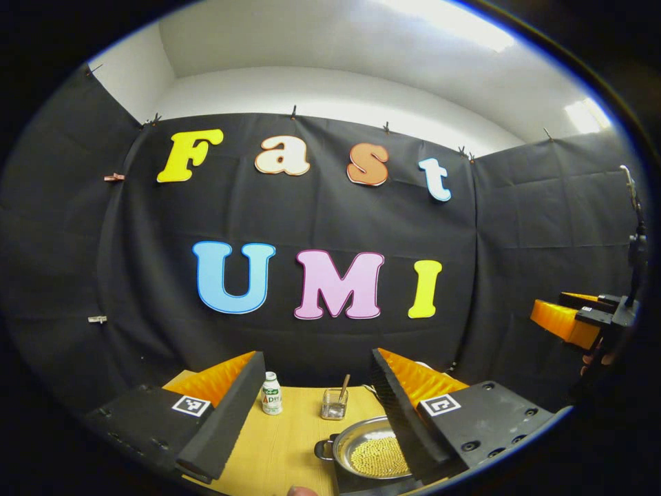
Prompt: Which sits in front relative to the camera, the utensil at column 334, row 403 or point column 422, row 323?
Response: the utensil at column 334, row 403

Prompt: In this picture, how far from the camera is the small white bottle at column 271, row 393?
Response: 481mm

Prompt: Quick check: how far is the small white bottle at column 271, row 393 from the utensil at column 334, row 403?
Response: 199mm

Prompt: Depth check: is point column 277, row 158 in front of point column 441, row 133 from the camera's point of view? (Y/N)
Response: Y

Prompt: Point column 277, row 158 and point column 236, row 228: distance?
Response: 374mm

